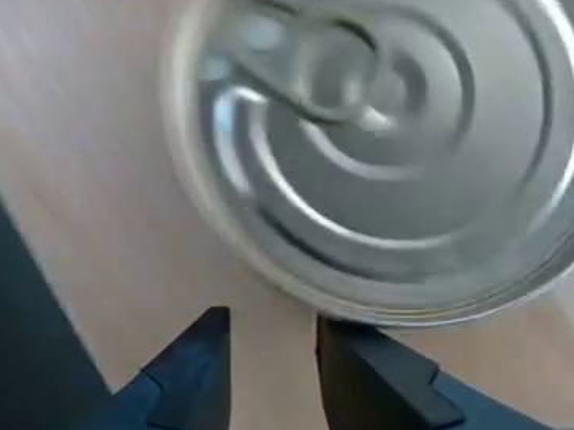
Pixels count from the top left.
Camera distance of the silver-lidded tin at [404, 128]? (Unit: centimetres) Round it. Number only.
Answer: 10
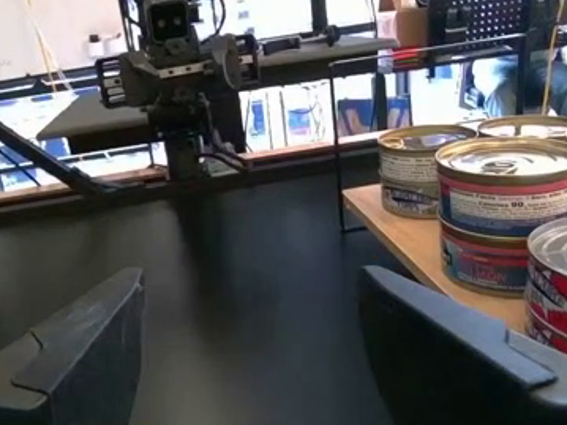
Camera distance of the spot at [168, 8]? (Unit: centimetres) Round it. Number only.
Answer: 56
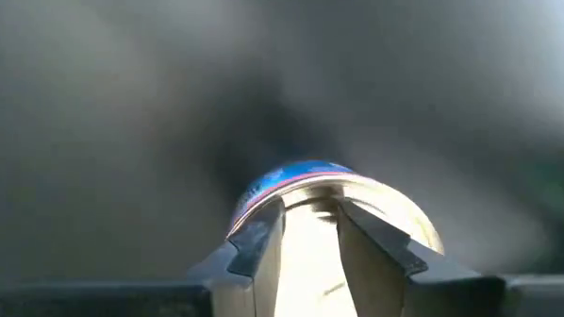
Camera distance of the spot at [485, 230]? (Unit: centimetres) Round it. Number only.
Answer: 17
